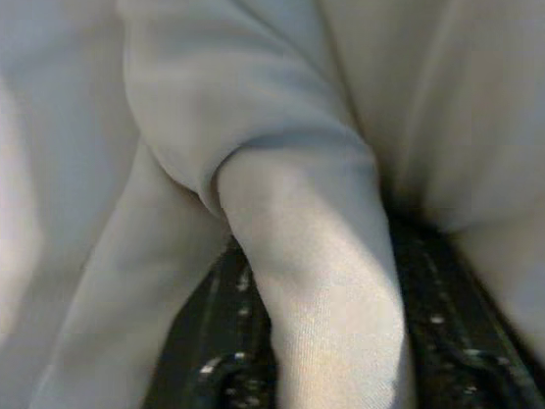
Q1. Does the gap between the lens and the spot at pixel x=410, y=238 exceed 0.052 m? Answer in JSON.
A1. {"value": true}

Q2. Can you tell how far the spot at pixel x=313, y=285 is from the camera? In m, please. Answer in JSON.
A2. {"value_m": 0.061}

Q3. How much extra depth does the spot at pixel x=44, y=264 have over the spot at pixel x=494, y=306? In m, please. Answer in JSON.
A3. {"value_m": 0.029}

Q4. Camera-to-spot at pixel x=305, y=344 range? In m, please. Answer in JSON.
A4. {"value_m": 0.057}

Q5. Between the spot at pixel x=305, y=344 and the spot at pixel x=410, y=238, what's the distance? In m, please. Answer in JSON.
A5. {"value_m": 0.025}

